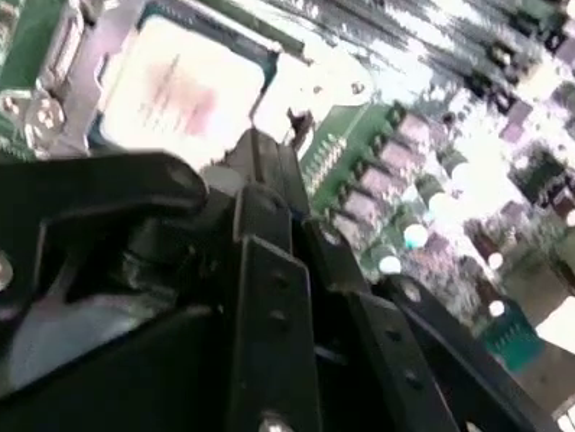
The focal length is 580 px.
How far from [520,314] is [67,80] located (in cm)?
18.5

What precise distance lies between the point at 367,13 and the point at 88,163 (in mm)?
104

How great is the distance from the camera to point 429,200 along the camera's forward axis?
197 millimetres

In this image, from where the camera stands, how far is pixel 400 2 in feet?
0.55

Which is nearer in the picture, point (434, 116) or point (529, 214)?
point (434, 116)

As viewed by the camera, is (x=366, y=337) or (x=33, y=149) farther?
(x=33, y=149)

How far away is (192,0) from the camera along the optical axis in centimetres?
15.9

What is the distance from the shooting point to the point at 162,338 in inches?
3.03

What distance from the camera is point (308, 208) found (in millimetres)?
134

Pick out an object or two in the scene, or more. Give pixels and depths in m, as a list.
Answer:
- cpu (182, 88): 0.168 m

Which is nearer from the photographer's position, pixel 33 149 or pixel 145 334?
pixel 145 334

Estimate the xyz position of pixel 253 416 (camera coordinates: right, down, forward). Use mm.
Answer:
(-4, 22, 65)

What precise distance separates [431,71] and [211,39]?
68 millimetres

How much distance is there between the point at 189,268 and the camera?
110 mm

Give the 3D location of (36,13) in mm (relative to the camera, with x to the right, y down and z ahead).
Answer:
(-74, -60, 160)

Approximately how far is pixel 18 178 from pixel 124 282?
30mm

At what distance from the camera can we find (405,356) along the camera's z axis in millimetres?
91

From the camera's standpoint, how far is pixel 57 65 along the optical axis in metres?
0.16
